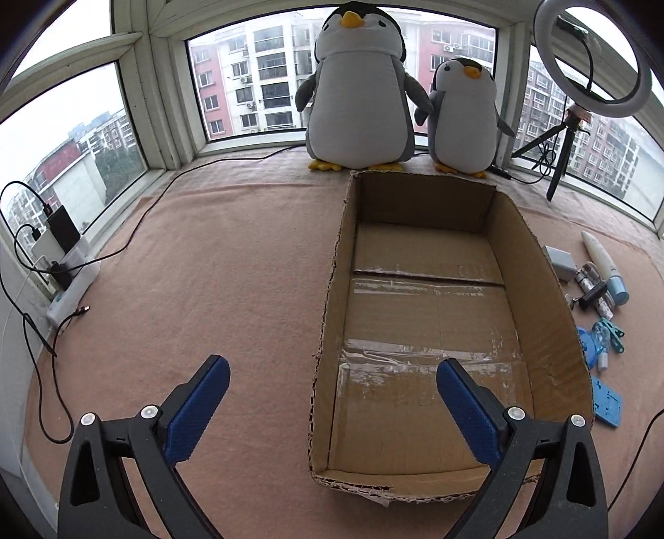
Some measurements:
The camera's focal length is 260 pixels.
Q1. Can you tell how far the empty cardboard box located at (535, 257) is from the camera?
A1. approx. 0.167 m

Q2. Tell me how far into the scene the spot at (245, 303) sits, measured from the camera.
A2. approx. 0.221 m

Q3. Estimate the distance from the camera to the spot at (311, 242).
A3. approx. 0.268 m

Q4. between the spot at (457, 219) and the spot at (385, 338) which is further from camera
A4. the spot at (457, 219)

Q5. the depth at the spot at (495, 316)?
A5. approx. 0.193 m

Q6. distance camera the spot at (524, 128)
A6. approx. 0.355 m

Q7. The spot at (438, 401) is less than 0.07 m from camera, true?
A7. no

